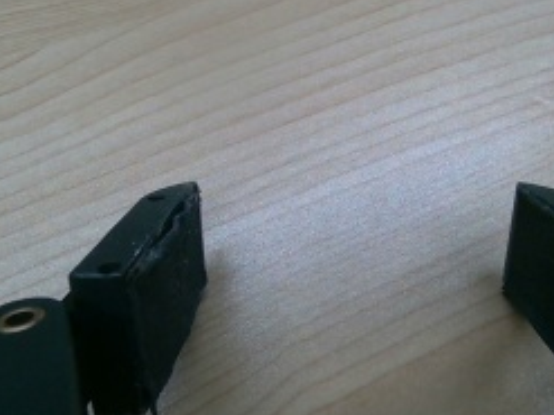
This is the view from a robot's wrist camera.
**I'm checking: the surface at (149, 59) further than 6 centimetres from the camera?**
yes

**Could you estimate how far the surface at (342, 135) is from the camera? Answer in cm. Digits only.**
12.3

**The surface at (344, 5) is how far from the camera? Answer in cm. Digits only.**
14.5

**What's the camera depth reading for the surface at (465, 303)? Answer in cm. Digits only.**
10.1

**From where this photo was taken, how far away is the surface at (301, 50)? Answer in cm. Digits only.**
13.7

